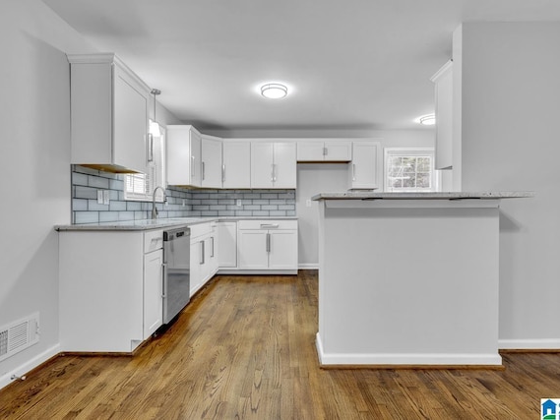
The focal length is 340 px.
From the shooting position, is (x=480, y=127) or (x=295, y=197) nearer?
(x=480, y=127)

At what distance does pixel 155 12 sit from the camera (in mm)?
2330

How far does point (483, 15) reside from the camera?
2.35 metres

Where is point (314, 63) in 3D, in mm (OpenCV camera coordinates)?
(321, -1361, 3120)

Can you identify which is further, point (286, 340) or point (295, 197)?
point (295, 197)

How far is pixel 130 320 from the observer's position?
229 centimetres

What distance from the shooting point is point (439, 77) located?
287 centimetres

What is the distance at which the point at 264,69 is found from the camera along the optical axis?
325 cm

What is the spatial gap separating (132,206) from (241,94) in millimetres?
1752

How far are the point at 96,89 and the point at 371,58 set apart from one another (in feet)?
7.52

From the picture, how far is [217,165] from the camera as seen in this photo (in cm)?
513

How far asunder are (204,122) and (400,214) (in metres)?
3.85

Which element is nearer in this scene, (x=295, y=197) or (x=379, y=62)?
(x=379, y=62)

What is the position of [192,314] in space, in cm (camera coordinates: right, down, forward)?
(-83, 99, 319)

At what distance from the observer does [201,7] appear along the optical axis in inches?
89.9

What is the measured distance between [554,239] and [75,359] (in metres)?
3.43

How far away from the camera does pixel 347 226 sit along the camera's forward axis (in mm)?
2129

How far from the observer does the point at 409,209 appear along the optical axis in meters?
2.11

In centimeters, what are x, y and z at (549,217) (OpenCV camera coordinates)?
(194, 6, 241)

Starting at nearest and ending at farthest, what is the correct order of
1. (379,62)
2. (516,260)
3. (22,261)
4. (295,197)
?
(22,261) < (516,260) < (379,62) < (295,197)

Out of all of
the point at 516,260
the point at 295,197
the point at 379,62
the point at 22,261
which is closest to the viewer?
the point at 22,261

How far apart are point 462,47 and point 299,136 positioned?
10.7ft

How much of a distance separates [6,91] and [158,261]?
4.73ft
